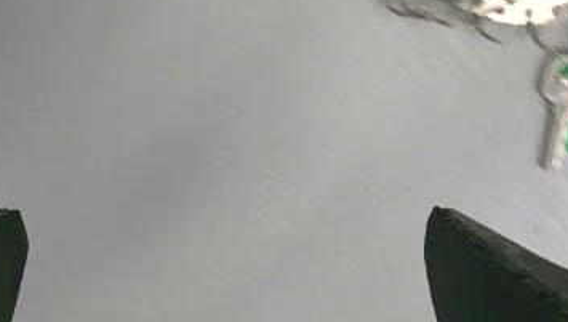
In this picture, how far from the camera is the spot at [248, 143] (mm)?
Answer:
303mm
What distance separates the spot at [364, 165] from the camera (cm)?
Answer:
31.4cm
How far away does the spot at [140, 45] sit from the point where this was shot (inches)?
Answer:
11.0in
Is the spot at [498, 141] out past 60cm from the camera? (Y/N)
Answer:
N
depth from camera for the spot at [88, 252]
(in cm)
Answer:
31.5cm
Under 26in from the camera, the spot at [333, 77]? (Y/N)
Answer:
Y
